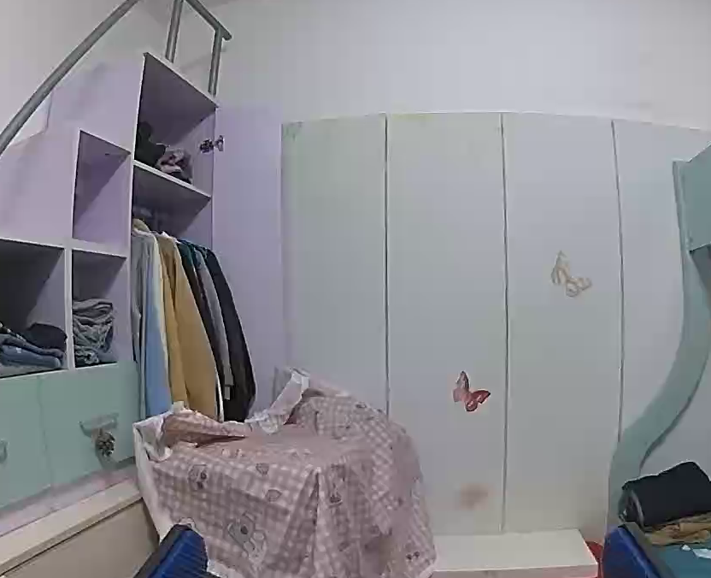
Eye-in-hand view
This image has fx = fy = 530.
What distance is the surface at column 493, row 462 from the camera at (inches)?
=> 66.8
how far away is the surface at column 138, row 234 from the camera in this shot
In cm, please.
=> 141.5
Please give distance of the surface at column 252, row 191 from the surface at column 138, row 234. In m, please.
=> 0.546
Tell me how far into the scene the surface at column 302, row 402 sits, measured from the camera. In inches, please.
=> 67.0
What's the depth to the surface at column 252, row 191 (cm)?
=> 186.6
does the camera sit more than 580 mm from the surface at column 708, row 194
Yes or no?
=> yes
